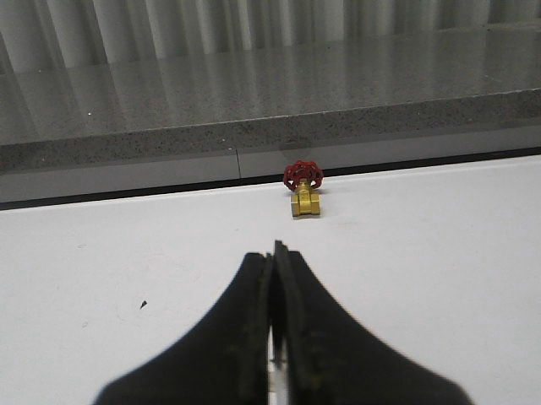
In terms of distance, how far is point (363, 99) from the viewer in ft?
1.83

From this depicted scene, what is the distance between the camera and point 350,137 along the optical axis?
1.830 ft

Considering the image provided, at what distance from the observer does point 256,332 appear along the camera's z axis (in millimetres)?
77

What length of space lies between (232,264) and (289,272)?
0.33 meters

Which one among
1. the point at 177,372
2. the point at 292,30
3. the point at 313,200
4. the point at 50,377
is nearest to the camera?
the point at 177,372

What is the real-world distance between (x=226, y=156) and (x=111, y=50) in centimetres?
64.3

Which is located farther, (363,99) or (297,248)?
(363,99)

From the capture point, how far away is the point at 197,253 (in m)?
0.45

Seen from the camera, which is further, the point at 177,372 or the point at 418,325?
the point at 418,325

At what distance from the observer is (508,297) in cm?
34.5

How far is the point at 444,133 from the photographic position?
0.56m

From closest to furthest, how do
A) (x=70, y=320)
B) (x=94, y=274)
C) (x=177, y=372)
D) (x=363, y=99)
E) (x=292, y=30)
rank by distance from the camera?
(x=177, y=372), (x=70, y=320), (x=94, y=274), (x=363, y=99), (x=292, y=30)

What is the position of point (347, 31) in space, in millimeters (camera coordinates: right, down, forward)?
(182, -366, 1002)

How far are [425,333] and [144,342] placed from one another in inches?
8.90

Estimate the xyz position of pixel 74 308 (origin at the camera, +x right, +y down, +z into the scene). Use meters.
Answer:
(-0.184, 0.117, 0.392)

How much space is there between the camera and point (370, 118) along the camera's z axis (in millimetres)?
541

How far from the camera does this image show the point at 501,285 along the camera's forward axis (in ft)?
1.18

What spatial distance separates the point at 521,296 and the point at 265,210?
28.4 cm

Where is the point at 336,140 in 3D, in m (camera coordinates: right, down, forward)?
(0.087, -0.059, 0.559)

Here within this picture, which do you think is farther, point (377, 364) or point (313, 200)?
point (313, 200)

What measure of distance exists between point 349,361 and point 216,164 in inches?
20.53

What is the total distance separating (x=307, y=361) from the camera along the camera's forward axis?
0.07 meters
